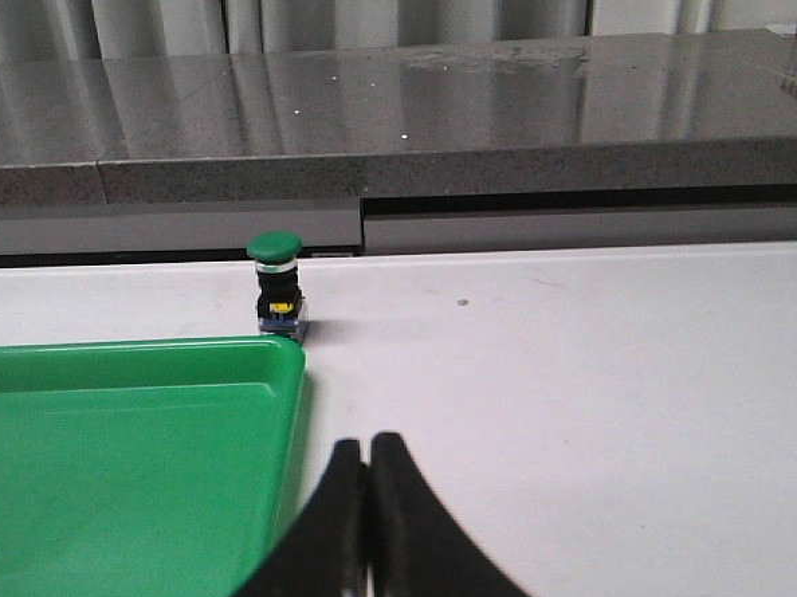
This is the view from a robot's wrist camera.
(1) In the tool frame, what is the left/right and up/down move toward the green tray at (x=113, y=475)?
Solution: 0.144 meters to the left, 0.148 meters down
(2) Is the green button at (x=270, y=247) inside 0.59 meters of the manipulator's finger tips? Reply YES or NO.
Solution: YES
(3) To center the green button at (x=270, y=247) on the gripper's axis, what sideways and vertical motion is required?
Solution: 0.069 meters to the left, 0.049 meters down
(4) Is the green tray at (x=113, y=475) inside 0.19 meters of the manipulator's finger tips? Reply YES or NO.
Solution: NO
